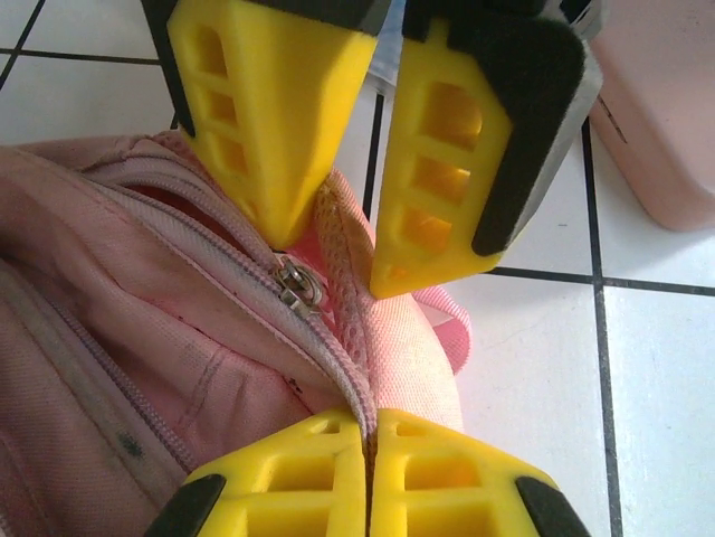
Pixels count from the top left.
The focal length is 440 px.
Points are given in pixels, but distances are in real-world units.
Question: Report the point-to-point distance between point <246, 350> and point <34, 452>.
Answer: 2.1 inches

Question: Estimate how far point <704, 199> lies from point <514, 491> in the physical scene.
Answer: 6.7 inches

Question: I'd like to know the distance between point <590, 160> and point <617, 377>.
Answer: 3.9 inches

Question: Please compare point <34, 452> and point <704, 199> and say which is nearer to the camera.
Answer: point <34, 452>

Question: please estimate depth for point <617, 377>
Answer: 6.7 inches

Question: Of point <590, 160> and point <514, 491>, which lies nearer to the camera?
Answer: point <514, 491>

